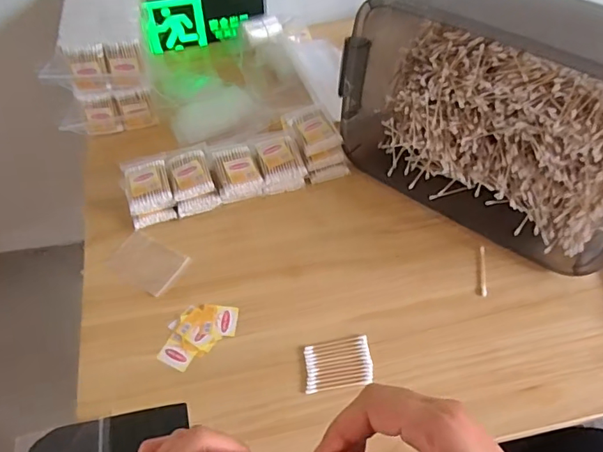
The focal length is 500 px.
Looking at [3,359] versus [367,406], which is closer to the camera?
[367,406]

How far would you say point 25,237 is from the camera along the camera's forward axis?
69.89 inches

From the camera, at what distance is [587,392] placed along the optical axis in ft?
1.750

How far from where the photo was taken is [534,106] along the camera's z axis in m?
0.637

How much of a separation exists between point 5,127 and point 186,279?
1.430 m

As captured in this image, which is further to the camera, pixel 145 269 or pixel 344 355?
pixel 145 269

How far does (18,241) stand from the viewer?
1763mm

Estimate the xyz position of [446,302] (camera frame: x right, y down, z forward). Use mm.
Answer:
(170, 90, 601)

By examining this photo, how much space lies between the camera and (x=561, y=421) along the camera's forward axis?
1.708ft

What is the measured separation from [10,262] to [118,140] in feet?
2.531

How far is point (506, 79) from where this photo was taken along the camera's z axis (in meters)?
0.650

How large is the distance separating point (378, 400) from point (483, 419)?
0.976ft

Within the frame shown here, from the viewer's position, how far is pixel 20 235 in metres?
1.771

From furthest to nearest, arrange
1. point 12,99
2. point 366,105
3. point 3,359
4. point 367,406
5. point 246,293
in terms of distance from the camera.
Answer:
1. point 12,99
2. point 3,359
3. point 366,105
4. point 246,293
5. point 367,406

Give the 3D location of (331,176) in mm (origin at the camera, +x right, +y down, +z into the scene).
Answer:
(44, -72, 736)

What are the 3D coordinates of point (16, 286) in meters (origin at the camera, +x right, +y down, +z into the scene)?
(-0.787, 0.167, 1.343)

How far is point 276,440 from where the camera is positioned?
1.687 feet

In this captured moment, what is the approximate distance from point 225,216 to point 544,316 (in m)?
0.409

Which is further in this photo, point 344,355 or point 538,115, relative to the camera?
point 538,115

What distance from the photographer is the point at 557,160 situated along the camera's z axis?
24.44 inches

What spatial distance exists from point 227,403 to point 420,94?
46.2 centimetres

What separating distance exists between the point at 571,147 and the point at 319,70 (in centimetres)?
41.0

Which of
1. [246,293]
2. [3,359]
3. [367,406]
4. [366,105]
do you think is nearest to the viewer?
[367,406]
